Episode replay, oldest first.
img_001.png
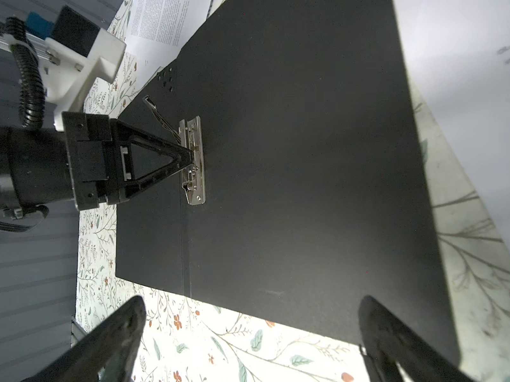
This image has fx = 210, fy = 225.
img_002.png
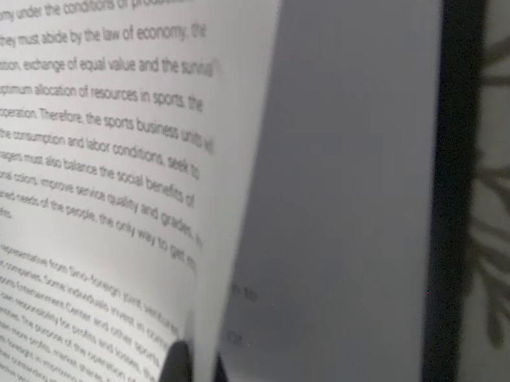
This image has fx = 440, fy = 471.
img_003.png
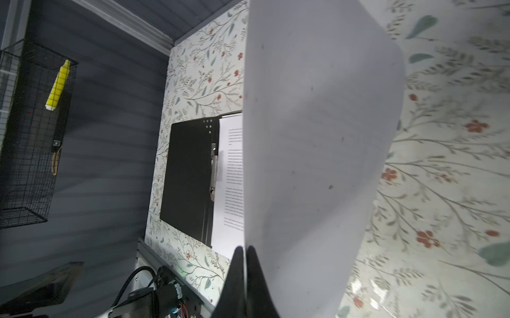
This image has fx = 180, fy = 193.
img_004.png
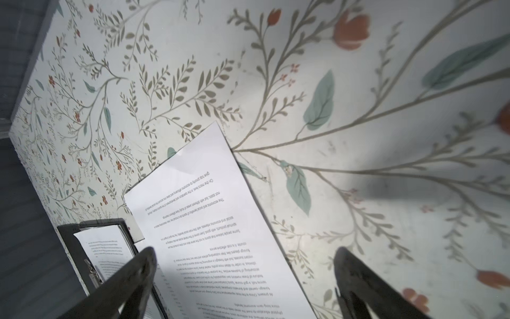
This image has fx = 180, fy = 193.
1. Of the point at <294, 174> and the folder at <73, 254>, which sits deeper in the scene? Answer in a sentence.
Between the point at <294, 174> and the folder at <73, 254>, the greater distance from the camera belongs to the folder at <73, 254>.
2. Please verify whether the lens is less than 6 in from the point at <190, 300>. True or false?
False
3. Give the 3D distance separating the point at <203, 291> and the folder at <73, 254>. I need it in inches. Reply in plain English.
Straight-line distance, the point at <203, 291> to the folder at <73, 254>: 23 in.
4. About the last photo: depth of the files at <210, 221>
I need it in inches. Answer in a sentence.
The files at <210, 221> lie at roughly 7 in from the camera.
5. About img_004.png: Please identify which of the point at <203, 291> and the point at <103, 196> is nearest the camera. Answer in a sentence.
Of the point at <203, 291> and the point at <103, 196>, the shallower in depth is the point at <203, 291>.
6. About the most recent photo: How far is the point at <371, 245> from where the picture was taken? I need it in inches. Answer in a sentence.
The distance from the camera to the point at <371, 245> is 4 in.
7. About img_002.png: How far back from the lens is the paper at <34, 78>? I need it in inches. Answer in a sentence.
The photo places the paper at <34, 78> at a depth of 4 in.
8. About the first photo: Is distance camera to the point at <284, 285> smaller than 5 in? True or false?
False
